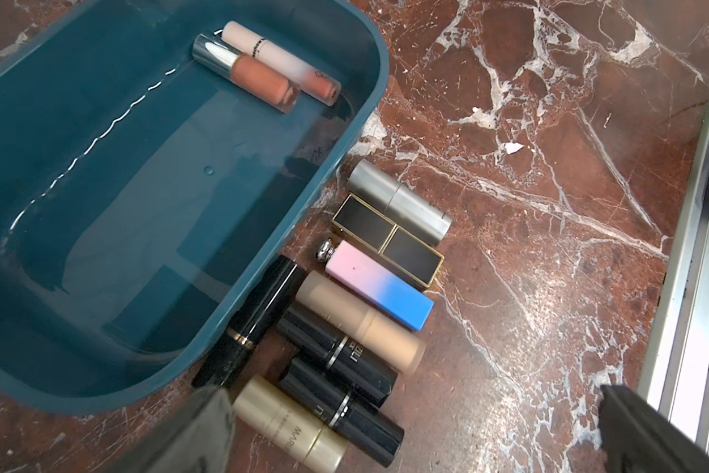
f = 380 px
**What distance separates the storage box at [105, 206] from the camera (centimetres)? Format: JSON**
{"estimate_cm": 23.8}

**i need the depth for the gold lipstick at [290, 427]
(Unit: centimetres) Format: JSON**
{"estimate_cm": 20.3}

